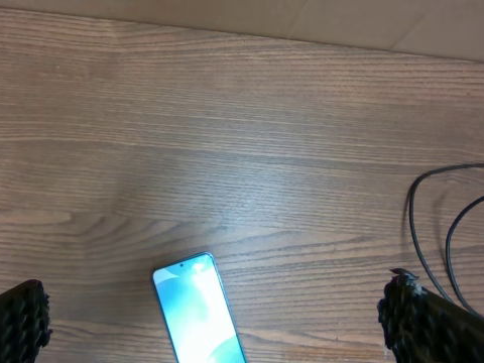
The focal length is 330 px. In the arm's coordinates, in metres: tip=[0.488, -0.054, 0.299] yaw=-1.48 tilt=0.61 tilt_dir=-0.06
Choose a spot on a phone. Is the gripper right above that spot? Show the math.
Phone: pixel (195, 306)
Spot straight below the gripper: (177, 247)
Error right in the picture ≈ 0.021 m
Error up in the picture ≈ -0.066 m
Picture right, in the arm's axes = (cos(yaw), sin(yaw)) = (cos(-1.48), sin(-1.48)) = (0.091, -0.996)
Picture up, in the arm's axes = (-sin(yaw), cos(yaw)) = (0.996, 0.091)
Move = error right × picture right + error up × picture up = 0.021 × (0.091, -0.996) + (-0.066) × (0.996, 0.091) = (-0.064, -0.027) m
New position = tip + move = (0.488, -0.054) + (-0.064, -0.027) = (0.424, -0.081) m
Distance to move = √((-0.064)² + (-0.027)²) = 0.069 m
Lined up (within 0.02 m)? 0.069 ≥ 0.02, so no
